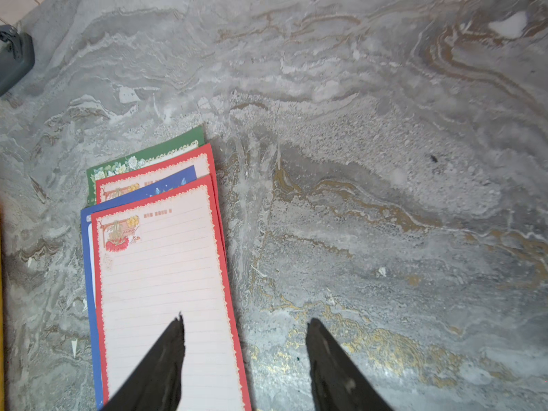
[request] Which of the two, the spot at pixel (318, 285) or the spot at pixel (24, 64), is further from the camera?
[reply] The spot at pixel (24, 64)
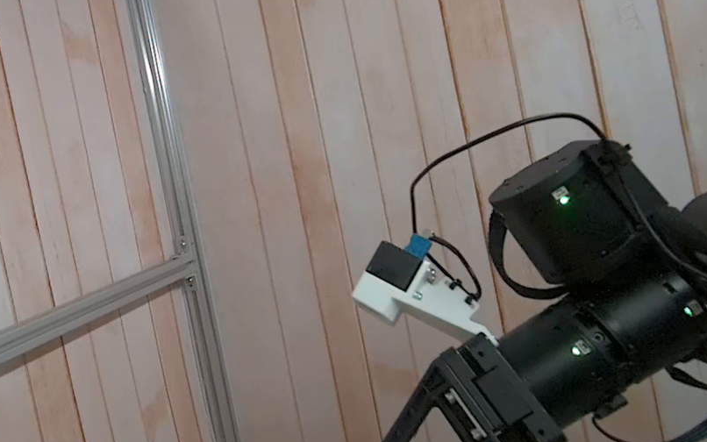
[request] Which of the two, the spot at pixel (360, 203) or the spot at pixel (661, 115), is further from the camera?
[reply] The spot at pixel (360, 203)
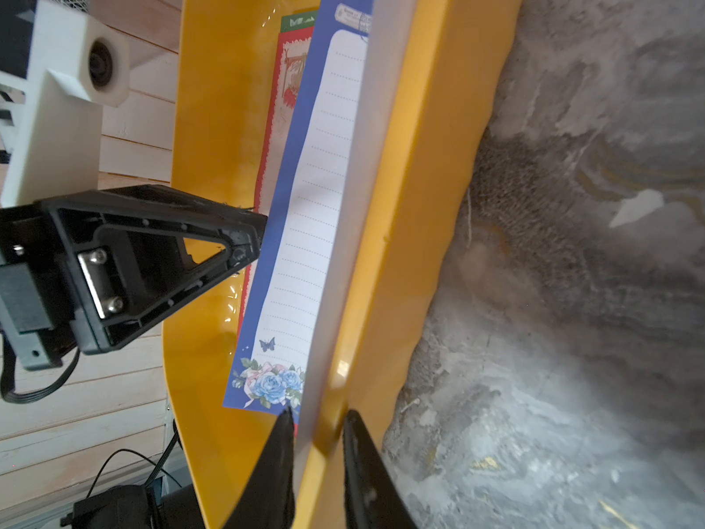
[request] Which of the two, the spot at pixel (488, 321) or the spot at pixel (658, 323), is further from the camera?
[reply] The spot at pixel (488, 321)
